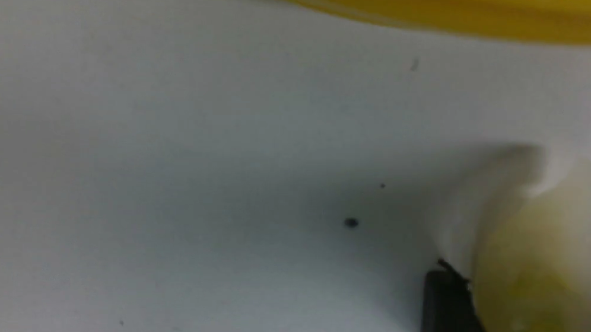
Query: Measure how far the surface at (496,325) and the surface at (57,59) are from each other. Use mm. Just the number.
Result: 108
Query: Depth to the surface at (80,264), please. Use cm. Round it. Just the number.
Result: 12
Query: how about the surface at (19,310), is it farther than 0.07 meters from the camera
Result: Yes
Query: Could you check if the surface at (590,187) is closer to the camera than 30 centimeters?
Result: Yes
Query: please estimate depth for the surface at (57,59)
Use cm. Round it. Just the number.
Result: 11
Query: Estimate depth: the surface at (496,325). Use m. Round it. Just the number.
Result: 0.12
